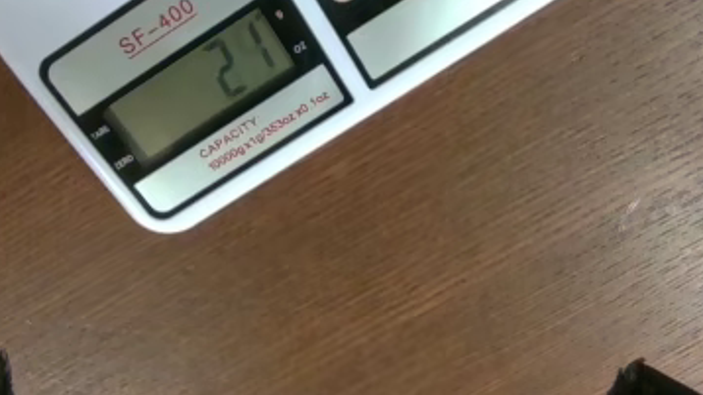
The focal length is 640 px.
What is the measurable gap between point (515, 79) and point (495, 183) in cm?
3.4

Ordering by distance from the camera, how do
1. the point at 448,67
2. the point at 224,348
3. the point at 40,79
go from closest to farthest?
the point at 40,79, the point at 448,67, the point at 224,348

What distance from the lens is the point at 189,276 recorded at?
0.210m

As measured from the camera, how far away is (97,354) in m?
0.215

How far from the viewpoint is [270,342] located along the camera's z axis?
22.0 cm

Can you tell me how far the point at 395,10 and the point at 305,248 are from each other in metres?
0.082

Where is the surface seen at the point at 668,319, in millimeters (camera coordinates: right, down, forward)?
(112, 43, 231)

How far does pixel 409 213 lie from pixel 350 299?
0.036 metres

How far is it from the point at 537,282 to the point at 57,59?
0.546ft

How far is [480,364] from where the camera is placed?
0.754ft

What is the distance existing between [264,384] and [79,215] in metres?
0.085

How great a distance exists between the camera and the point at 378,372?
22.7cm

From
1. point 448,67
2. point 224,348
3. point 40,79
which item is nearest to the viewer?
point 40,79

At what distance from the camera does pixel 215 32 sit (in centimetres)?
17.0

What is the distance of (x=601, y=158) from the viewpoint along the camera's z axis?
0.695 ft

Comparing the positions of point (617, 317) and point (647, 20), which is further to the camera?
point (617, 317)

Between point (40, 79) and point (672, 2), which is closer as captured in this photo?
point (40, 79)

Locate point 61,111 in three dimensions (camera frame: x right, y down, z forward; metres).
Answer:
(-0.080, -0.024, 0.171)

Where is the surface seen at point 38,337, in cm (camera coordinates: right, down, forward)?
(-10.6, 4.7, 21.1)

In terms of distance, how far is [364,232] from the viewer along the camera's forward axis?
8.33 inches

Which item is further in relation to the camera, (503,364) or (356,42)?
(503,364)

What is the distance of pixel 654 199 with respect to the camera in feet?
0.714

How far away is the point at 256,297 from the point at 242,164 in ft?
0.172
